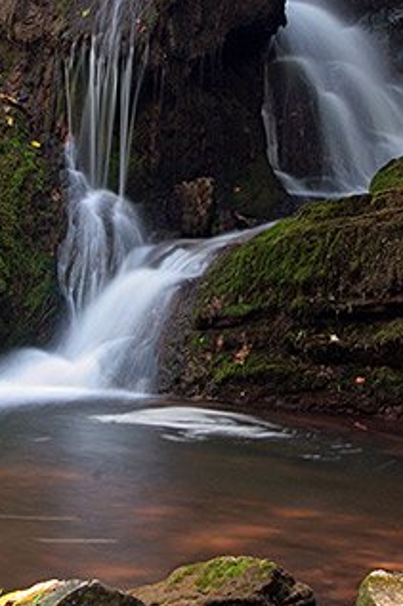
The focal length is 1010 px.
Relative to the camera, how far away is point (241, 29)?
10965 millimetres

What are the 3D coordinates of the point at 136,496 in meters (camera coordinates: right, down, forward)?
(-0.35, 1.01, 5.48)

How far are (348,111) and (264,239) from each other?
523 centimetres

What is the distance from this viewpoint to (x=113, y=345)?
350 inches

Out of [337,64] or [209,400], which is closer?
[209,400]

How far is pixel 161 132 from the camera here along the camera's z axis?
1036 cm

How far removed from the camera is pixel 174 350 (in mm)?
8588

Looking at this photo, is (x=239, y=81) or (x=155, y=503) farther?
(x=239, y=81)

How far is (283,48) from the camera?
13.1 m

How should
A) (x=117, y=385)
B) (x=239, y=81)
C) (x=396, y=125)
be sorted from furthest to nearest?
(x=396, y=125) > (x=239, y=81) > (x=117, y=385)

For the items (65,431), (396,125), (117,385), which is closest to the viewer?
(65,431)

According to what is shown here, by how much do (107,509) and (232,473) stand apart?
40.0 inches

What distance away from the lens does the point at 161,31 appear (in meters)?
10.1

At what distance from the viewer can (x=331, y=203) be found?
860 centimetres

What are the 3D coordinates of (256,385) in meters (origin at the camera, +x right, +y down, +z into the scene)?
(0.43, 0.64, 8.18)

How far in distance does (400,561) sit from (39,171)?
6.31 m

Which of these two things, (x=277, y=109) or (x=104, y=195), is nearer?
(x=104, y=195)

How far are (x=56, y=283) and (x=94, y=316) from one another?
0.56 m

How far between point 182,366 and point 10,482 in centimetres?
300

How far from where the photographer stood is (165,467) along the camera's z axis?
6103 mm

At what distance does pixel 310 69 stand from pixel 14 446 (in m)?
8.08

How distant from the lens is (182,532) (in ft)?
16.0

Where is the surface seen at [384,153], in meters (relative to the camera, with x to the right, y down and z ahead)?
(2.37, -1.93, 13.14)
